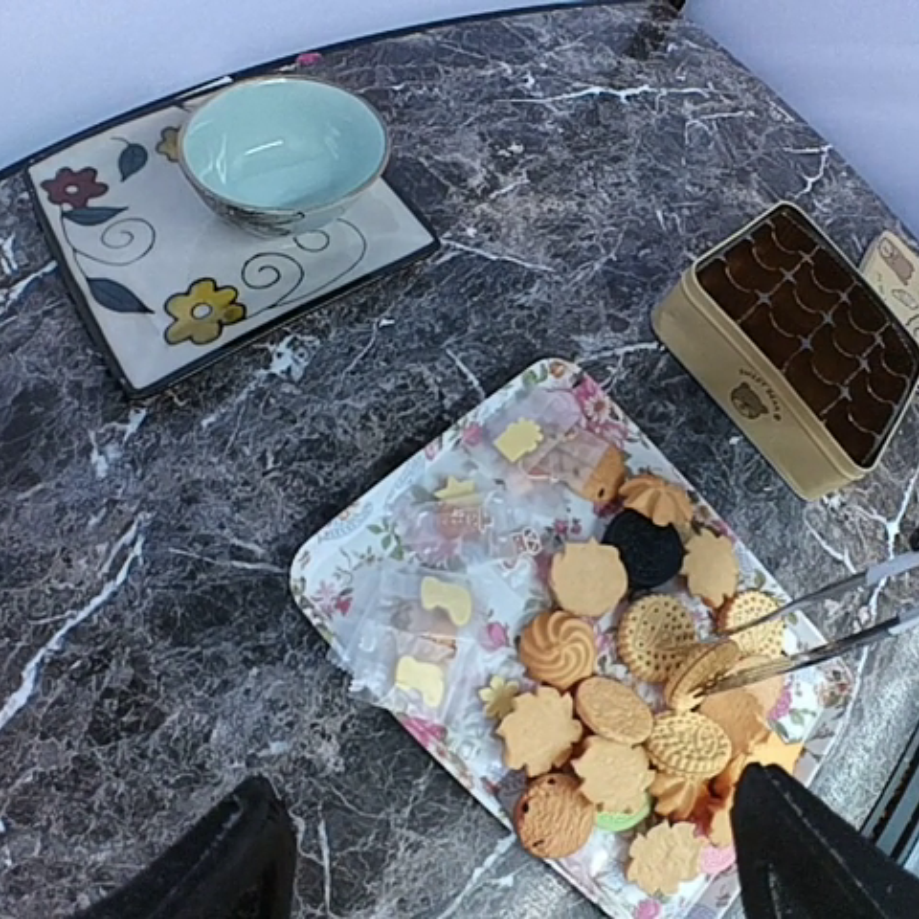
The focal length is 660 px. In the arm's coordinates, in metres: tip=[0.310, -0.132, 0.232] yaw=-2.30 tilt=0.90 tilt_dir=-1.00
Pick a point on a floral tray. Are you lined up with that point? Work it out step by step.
Floral tray: pixel (336, 563)
Going straight down, the gripper lands at: (363, 768)
Gap right in the picture ≈ -0.019 m
Gap up in the picture ≈ 0.097 m
Picture right, in the arm's axes = (cos(yaw), sin(yaw)) = (cos(-2.30), sin(-2.30)) = (-0.666, -0.746)
Picture up, in the arm's axes = (-sin(yaw), cos(yaw)) = (0.746, -0.666)
Move = gap right × picture right + gap up × picture up = -0.019 × (-0.666, -0.746) + 0.097 × (0.746, -0.666) = (0.085, -0.050) m
New position = tip + move = (0.310, -0.132) + (0.085, -0.050) = (0.395, -0.182) m
Length of the move = √(0.085² + (-0.050)²) = 0.099 m
Lined up (within 0.02 m)? 0.099 ≥ 0.02, so no
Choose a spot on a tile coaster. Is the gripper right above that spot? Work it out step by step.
Tile coaster: pixel (175, 288)
Going straight down, the gripper lands at: (363, 768)
Gap right in the picture ≈ -0.130 m
Gap up in the picture ≈ 0.243 m
Picture right, in the arm's axes = (cos(yaw), sin(yaw)) = (cos(-2.30), sin(-2.30)) = (-0.666, -0.746)
Picture up, in the arm's axes = (-sin(yaw), cos(yaw)) = (0.746, -0.666)
Move = gap right × picture right + gap up × picture up = -0.130 × (-0.666, -0.746) + 0.243 × (0.746, -0.666) = (0.268, -0.065) m
New position = tip + move = (0.310, -0.132) + (0.268, -0.065) = (0.578, -0.197) m
Length of the move = √(0.268² + (-0.065)²) = 0.276 m
Lined up (within 0.02 m)? 0.276 ≥ 0.02, so no
